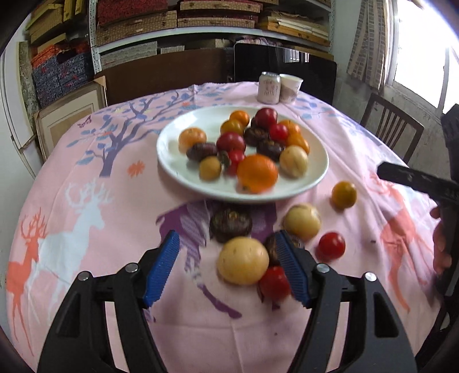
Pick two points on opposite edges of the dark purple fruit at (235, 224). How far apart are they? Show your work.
True size ≈ 4.2 cm
Endpoints: (209, 224), (252, 224)
Size in the image = 252 - 209 = 43 px
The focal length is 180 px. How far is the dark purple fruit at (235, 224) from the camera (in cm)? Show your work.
Depth = focal length * true size / size in the image = 180 * 4.2 / 43 = 17.6 cm
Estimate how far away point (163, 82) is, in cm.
94.9
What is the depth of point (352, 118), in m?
1.253
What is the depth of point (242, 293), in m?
0.138
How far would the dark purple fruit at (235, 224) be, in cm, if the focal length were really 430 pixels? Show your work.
Depth = focal length * true size / size in the image = 430 * 4.2 / 43 = 42.0 cm
